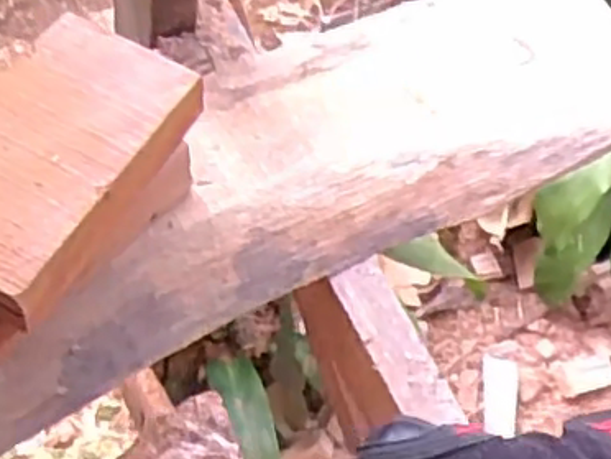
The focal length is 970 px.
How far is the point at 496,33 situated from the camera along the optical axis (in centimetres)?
69.2

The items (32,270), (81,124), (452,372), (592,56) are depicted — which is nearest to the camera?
(32,270)

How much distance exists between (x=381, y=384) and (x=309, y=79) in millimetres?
207

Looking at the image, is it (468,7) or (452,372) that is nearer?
(468,7)

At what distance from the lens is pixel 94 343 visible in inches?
20.58

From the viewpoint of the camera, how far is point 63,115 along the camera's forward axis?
49.2 cm

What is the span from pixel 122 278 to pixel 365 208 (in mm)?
154

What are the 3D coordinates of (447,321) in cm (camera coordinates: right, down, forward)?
(19.5, 12.6, 133.5)

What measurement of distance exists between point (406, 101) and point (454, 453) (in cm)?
37.0

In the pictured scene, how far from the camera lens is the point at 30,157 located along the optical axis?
1.549ft

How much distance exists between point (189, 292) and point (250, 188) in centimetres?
7.3

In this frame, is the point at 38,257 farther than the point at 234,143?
No

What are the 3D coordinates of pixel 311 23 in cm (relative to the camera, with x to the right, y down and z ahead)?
(1.4, -50.0, 233.5)

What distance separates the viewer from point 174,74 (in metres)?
0.51

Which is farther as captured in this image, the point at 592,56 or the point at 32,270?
the point at 592,56

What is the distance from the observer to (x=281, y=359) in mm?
1233

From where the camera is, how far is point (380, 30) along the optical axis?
0.67 metres

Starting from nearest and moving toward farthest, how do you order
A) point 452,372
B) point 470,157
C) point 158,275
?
point 158,275, point 470,157, point 452,372

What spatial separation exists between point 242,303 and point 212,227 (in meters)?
0.05

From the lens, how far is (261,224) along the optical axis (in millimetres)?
566

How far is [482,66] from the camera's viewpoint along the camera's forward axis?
0.66 m

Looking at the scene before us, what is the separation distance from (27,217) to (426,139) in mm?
270

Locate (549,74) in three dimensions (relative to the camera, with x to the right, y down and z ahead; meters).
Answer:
(0.170, -0.107, 0.668)
